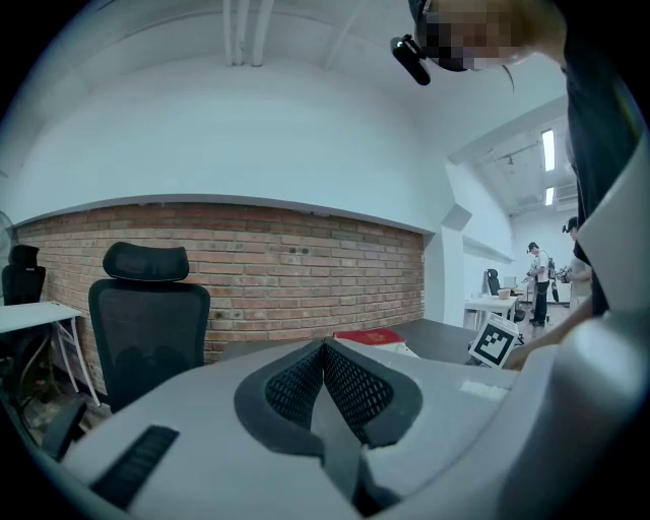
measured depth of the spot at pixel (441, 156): 104.3 centimetres
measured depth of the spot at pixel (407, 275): 116.7 centimetres
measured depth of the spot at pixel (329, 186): 82.6 centimetres
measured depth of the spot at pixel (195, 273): 67.5 centimetres
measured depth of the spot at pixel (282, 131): 75.6 centimetres
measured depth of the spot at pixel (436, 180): 109.6 centimetres
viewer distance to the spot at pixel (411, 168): 112.1 centimetres
